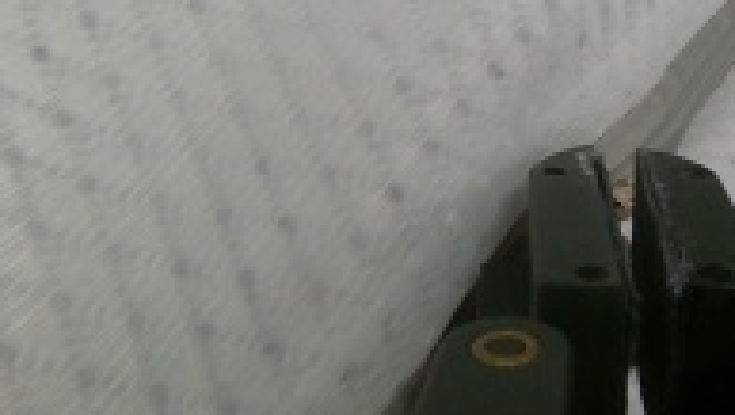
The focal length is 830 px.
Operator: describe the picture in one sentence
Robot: A blurry close-up of a pale surface with rows of darker dots, with a dark two-jaw gripper at the lower right and a grey strip running toward the top right corner.
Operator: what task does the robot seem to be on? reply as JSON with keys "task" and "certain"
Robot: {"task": "unclear, possibly handling something near a pale surface", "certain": false}
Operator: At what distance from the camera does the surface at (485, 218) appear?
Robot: 12.3cm
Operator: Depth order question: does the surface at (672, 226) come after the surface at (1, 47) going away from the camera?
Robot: no
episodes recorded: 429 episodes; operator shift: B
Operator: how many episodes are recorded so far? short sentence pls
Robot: 429 episodes have been recorded so far.
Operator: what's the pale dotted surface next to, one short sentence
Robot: It's next to the dark gripper jaws.
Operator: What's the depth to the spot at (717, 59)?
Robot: 16.5cm
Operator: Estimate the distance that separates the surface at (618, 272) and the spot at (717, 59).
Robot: 10.3cm
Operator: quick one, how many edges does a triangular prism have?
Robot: Nine edges
